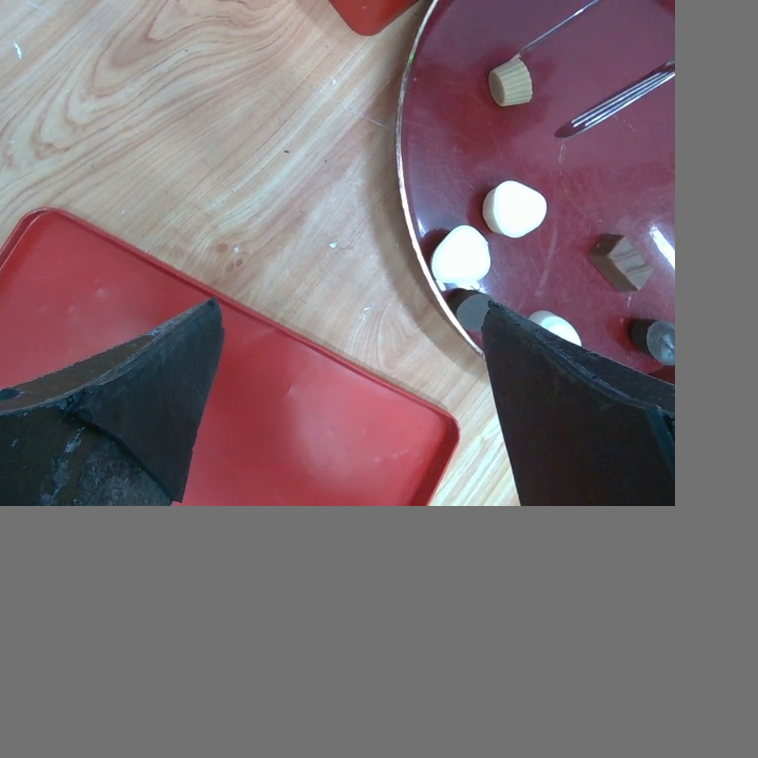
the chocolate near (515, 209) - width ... 0.03 meters
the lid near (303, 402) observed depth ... 0.24 meters
